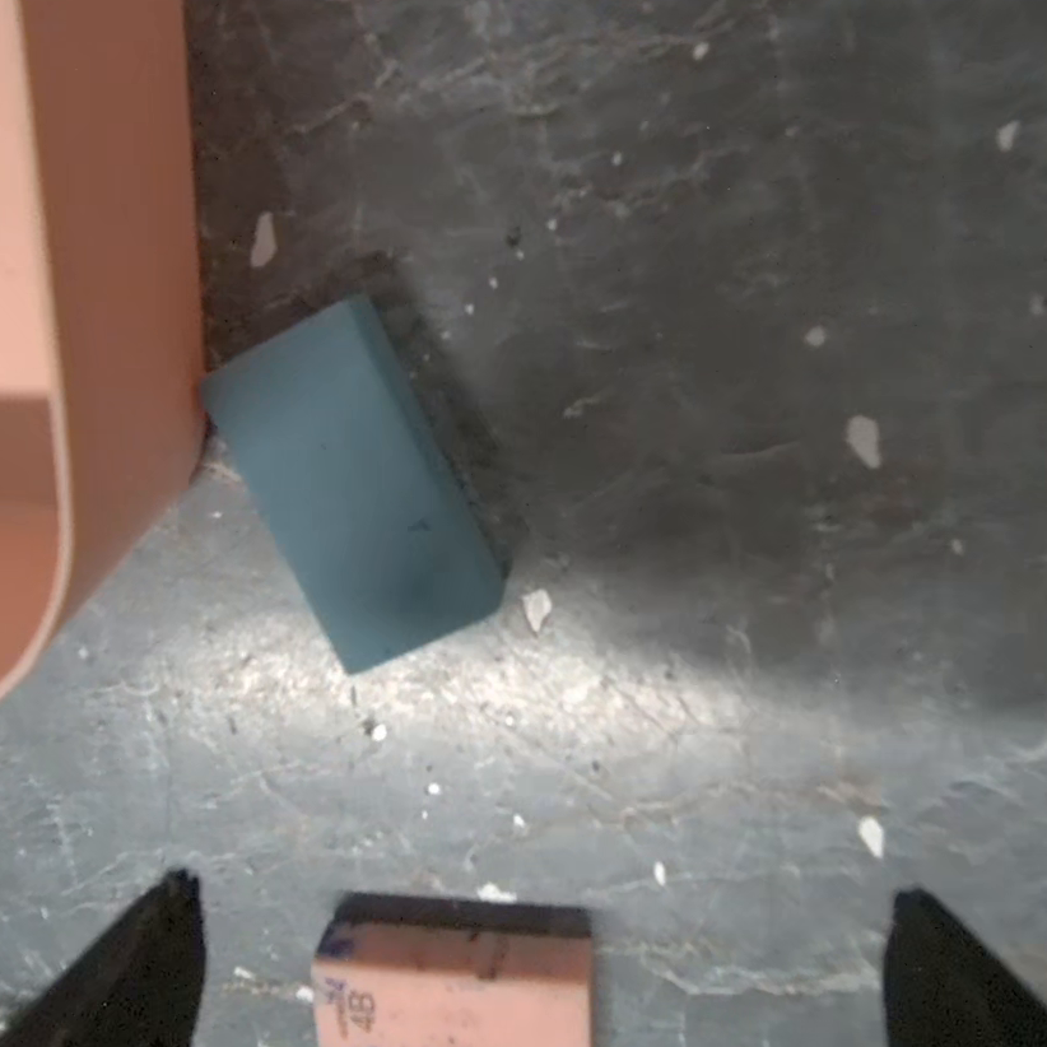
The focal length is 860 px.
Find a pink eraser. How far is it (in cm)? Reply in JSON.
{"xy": [452, 1025], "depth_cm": 13.5}
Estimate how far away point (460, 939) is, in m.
0.14
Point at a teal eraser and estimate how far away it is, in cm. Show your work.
Position in the image: (354, 484)
Opposite edges: (279, 335), (429, 642)
Span in pixels = sqrt((429 - 279)^2 + (642 - 335)^2) = 342 px
True span: about 4.4 cm
Distance = focal length * true span / span in pixels = 860 * 4.4 / 342 = 11.1 cm
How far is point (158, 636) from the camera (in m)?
0.14
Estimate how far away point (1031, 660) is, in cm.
12.1
